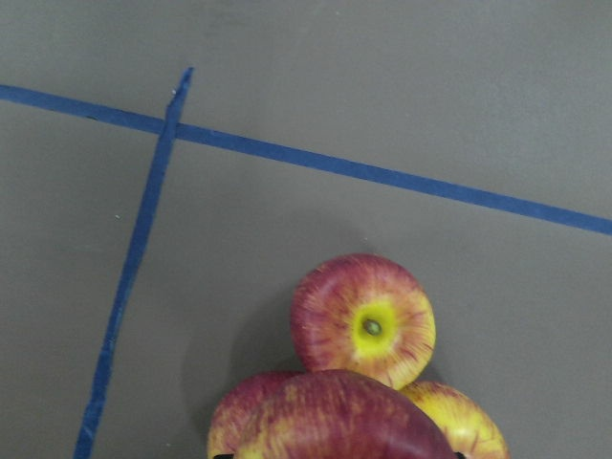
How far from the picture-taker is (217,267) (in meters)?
0.26

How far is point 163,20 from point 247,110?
0.08 meters

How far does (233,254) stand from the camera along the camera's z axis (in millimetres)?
261

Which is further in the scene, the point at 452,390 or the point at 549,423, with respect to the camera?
the point at 549,423

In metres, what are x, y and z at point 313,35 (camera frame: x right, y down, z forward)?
(0.004, -0.122, 0.277)

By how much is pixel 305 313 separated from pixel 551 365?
16.5 cm

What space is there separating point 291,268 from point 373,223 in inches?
2.22

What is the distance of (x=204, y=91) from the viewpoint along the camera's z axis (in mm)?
270

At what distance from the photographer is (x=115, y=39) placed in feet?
0.89

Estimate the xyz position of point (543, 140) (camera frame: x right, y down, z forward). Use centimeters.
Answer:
(14.9, -5.8, 28.0)

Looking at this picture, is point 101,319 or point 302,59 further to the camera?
point 302,59

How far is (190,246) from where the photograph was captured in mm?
260

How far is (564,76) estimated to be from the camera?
0.28 metres

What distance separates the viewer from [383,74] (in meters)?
0.28

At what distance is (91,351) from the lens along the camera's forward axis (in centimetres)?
25.1

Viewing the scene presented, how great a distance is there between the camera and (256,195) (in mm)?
265

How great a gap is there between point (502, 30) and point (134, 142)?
24.1cm

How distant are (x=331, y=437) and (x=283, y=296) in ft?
0.47

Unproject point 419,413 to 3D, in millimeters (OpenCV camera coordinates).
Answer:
(33, 53, 130)

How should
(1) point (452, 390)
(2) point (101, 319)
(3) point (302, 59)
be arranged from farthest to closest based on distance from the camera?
(3) point (302, 59)
(2) point (101, 319)
(1) point (452, 390)

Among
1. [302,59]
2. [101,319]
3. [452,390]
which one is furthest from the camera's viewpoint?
[302,59]

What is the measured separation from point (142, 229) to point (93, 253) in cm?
3.1

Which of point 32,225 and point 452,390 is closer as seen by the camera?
point 452,390
